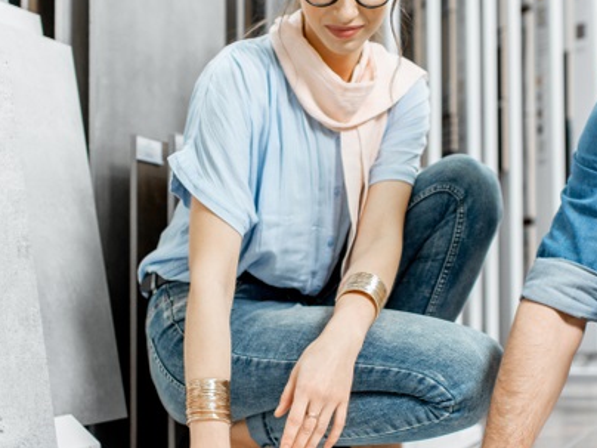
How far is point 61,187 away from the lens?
1861 mm

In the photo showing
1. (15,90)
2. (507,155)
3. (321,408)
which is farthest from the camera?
(507,155)

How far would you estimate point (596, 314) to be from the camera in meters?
1.52

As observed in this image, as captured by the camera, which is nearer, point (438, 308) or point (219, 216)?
point (219, 216)

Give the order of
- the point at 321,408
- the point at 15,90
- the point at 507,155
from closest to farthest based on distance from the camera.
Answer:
the point at 321,408 → the point at 15,90 → the point at 507,155

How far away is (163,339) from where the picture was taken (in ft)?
5.72

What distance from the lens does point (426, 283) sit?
1850mm

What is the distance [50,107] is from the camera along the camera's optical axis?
186cm

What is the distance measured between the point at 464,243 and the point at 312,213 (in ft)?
0.81

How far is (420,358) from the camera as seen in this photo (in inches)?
63.7

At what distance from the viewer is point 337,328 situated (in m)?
1.54

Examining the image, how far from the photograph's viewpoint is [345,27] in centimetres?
169

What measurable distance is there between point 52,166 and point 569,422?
6.93 feet

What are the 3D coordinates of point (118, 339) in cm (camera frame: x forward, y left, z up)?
(208, 31, -20)

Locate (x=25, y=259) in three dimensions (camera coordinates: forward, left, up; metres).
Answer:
(1.59, 0.36, -0.05)

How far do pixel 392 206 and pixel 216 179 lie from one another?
0.91ft

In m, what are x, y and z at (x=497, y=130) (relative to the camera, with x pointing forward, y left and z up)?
(3.67, -0.60, 0.28)

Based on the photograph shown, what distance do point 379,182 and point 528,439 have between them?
0.49m

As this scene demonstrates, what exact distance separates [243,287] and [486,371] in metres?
0.39

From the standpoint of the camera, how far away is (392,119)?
1834 millimetres

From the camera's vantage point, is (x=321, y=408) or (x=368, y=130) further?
(x=368, y=130)

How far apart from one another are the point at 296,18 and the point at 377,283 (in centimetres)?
46

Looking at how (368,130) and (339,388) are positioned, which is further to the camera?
(368,130)
